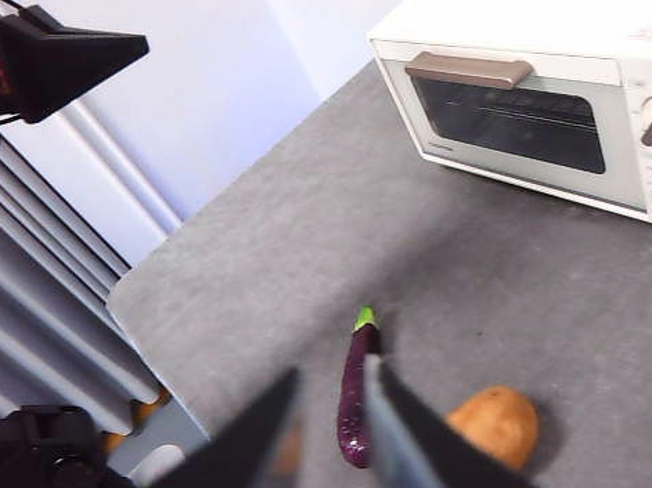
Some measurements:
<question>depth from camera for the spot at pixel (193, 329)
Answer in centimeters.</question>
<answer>about 79.7 centimeters</answer>
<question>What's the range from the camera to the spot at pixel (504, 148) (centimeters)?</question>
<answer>about 64.2 centimeters</answer>
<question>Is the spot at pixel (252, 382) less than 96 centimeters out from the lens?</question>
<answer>yes</answer>
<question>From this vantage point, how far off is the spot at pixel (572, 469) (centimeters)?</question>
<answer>about 46.9 centimeters</answer>
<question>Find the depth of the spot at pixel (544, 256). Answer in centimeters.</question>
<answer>about 61.8 centimeters</answer>
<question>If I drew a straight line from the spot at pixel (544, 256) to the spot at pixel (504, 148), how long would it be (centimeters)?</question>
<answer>about 11.8 centimeters</answer>
